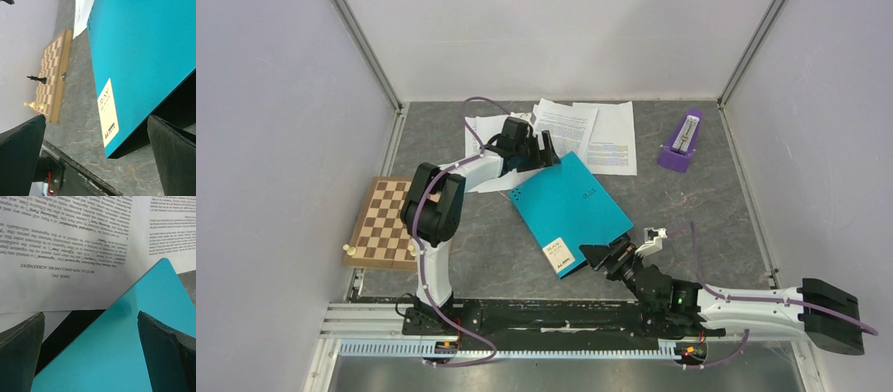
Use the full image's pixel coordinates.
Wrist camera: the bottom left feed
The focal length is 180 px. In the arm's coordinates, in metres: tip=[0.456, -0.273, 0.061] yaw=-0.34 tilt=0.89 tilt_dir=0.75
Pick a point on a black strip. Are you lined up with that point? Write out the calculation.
Black strip: pixel (68, 326)
Spot straight below the gripper: (70, 307)
Offset right in the image: about -0.001 m
Offset up in the image: about -0.022 m
Image right, in the arm's axes = (cos(yaw), sin(yaw)) = (cos(-0.34), sin(-0.34)) = (0.943, -0.333)
Image up, in the arm's axes = (-sin(yaw), cos(yaw)) = (0.333, 0.943)
Move = offset right * image right + offset up * image up = -0.001 * (0.943, -0.333) + (-0.022) * (0.333, 0.943) = (-0.008, -0.020) m
New position = tip + move = (0.456, -0.273) + (-0.008, -0.020) = (0.448, -0.293) m
Distance to move = sqrt((-0.008)^2 + (-0.020)^2) = 0.022 m
Lined up (within 0.02 m)? 0.022 >= 0.02, so no
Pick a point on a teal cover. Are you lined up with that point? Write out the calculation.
Teal cover: pixel (117, 347)
Spot straight below the gripper: (70, 307)
Offset right in the image: about 0.028 m
Offset up in the image: about -0.032 m
Image right, in the arm's axes = (cos(yaw), sin(yaw)) = (cos(-0.34), sin(-0.34)) = (0.943, -0.333)
Image up, in the arm's axes = (-sin(yaw), cos(yaw)) = (0.333, 0.943)
Move = offset right * image right + offset up * image up = 0.028 * (0.943, -0.333) + (-0.032) * (0.333, 0.943) = (0.016, -0.040) m
New position = tip + move = (0.456, -0.273) + (0.016, -0.040) = (0.472, -0.313) m
Distance to move = sqrt(0.016^2 + (-0.040)^2) = 0.043 m
Lined up (within 0.02 m)? 0.043 >= 0.02, so no
